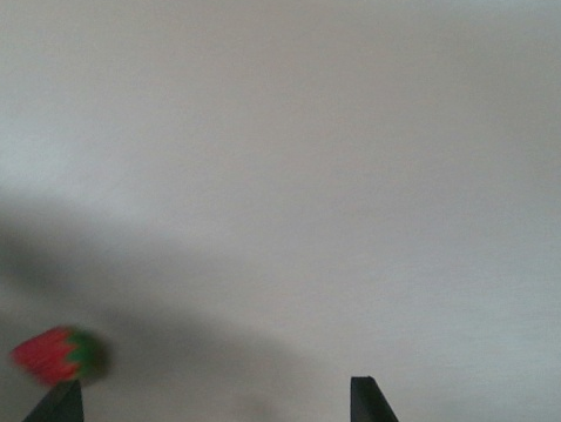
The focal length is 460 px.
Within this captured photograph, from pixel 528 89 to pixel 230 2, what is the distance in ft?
0.602

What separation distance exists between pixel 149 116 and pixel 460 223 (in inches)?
7.51

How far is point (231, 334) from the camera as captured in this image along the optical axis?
0.818 feet

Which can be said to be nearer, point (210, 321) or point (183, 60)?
point (210, 321)

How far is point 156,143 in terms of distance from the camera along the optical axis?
0.887 feet

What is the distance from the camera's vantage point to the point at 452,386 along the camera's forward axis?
0.242 meters

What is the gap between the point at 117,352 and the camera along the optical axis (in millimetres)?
249

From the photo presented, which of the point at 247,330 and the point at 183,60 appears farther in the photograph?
the point at 183,60

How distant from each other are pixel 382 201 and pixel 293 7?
0.431ft

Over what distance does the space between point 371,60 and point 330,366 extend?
0.581 feet

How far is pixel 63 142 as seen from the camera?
0.273 meters

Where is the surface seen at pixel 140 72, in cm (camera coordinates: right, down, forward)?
(-8.8, -8.7, 27.9)

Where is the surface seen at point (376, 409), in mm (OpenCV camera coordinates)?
(26, 54, 124)

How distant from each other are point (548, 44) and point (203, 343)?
0.261m

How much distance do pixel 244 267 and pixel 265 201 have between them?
0.039m

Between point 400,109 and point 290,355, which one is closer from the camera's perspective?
point 290,355

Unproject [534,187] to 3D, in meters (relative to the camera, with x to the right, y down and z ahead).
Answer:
(0.139, -0.013, 0.259)

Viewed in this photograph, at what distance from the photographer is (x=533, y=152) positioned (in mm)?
262

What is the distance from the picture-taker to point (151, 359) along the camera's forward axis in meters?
0.248

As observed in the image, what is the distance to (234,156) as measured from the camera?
10.52 inches

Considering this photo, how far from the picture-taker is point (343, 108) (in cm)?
27.0
